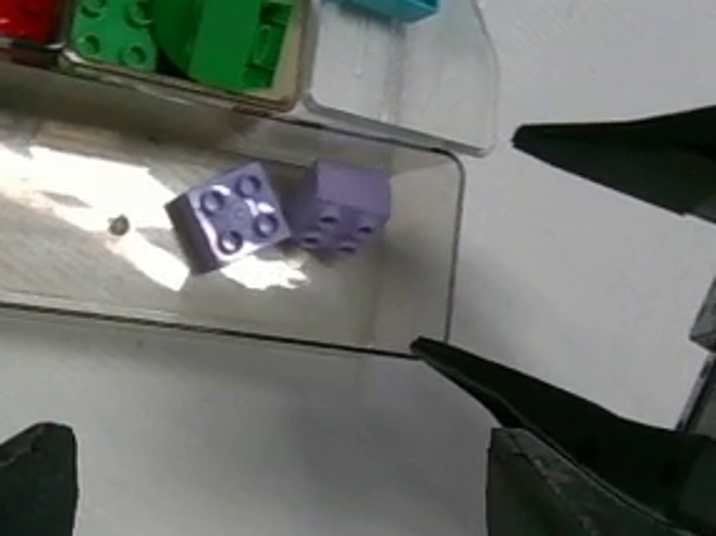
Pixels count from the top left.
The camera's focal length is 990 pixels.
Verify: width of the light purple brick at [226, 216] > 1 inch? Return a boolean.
True
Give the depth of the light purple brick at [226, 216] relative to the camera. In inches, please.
14.6 inches.
